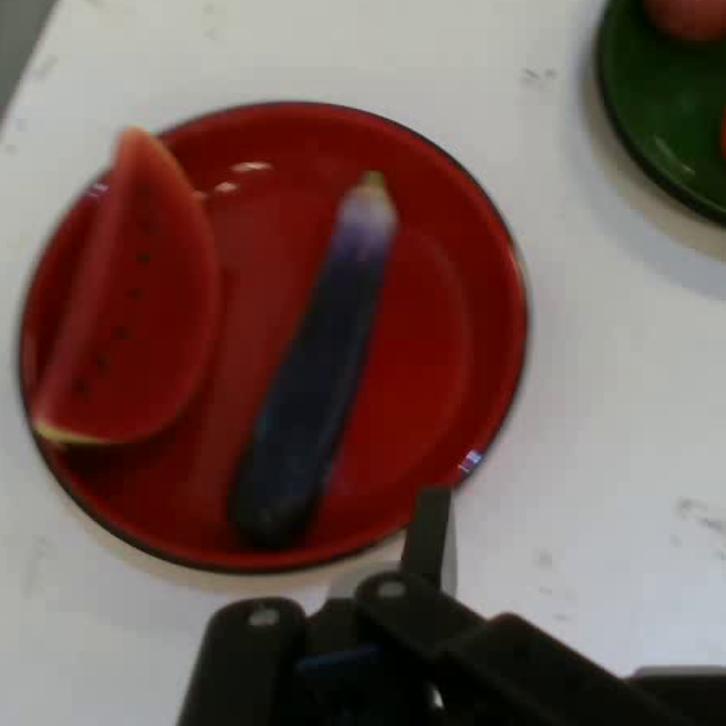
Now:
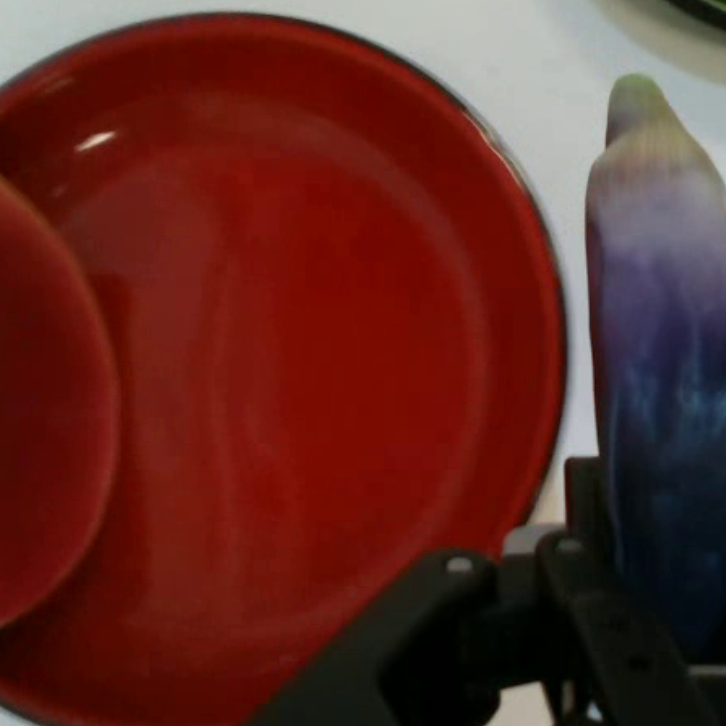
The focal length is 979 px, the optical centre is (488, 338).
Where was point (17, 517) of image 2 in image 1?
[129, 379]
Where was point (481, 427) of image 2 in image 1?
[449, 420]
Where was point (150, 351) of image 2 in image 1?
[240, 314]
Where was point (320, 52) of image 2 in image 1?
[412, 149]
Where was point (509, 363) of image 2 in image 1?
[480, 379]
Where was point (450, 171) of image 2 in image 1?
[476, 245]
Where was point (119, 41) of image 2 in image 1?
[286, 110]
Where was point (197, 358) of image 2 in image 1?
[270, 327]
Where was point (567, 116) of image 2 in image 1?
[568, 234]
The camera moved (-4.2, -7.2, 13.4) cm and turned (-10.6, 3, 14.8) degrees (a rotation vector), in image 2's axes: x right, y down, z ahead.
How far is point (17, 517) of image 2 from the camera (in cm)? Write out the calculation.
Match in image 1: (129, 379)
Lens distortion: small
Corrected for the turn = (129, 379) rotated by (10.6, -3, -14.8) degrees = (69, 298)
Parallax in y = 298 − 517 = -219 px
Pixels from centre = 298 − 338 = -40 px
Depth = (focal length × move down − pixels from centre × move ahead) / parallax = (979 × (-7.2) − (-40) × 13.4) / (-219) = (-7048.8 − (-536)) / (-219) = -6512.8 / (-219) = 29.7 cm
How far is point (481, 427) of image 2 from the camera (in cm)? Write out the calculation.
Match in image 1: (449, 420)
Lens distortion: small
Corrected for the turn = (449, 420) rotated by (10.6, -3, -14.8) degrees = (397, 254)
Parallax in y = 254 − 427 = -173 px
Pixels from centre = 254 − 338 = -84 px
Depth = (focal length × move down − pixels from centre × move ahead) / parallax = (979 × (-7.2) − (-84) × 13.4) / (-173) = (-7048.8 − (-1125.6)) / (-173) = -5923.2 / (-173) = 34.2 cm
